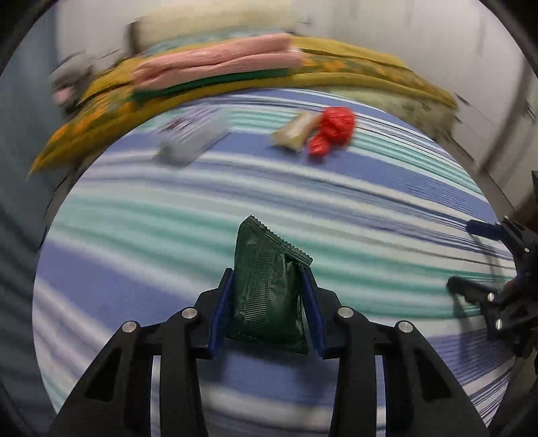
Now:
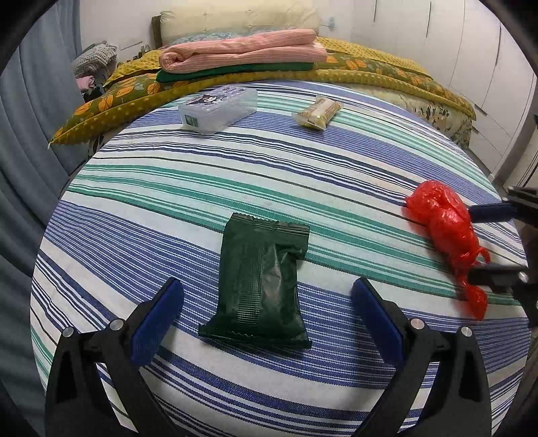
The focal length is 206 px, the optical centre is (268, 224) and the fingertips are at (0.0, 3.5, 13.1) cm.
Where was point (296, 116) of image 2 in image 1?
[272, 135]
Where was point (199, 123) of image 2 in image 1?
[174, 150]
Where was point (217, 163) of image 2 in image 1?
[196, 195]
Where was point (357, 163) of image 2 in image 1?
[337, 185]
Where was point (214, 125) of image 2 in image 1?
[189, 152]
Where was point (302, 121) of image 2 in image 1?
[278, 141]
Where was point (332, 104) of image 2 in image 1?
[309, 119]
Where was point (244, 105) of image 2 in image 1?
[219, 127]
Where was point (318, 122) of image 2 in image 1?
[295, 141]
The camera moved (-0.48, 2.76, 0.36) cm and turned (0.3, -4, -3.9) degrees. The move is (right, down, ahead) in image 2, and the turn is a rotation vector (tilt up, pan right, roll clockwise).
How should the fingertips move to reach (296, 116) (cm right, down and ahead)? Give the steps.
In image 1: (272, 135)
Lens distortion: too large to triangulate
Estimated depth ≈ 21.4 cm
Right of the camera ≈ 3.2 cm
Down from the camera ≈ -12.6 cm
Offset = (right, down, depth) − fingertips = (3.2, -12.6, 21.4) − (0.0, 3.5, 13.1) = (3.2, -16.1, 8.3) cm
Between the fingers? no
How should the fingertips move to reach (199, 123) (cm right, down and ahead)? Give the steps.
In image 1: (174, 150)
Lens distortion: too large to triangulate
Estimated depth ≈ 20.1 cm
Right of the camera ≈ -7.7 cm
Down from the camera ≈ -11.4 cm
Offset = (right, down, depth) − fingertips = (-7.7, -11.4, 20.1) − (0.0, 3.5, 13.1) = (-7.7, -14.9, 7.0) cm
Between the fingers? no
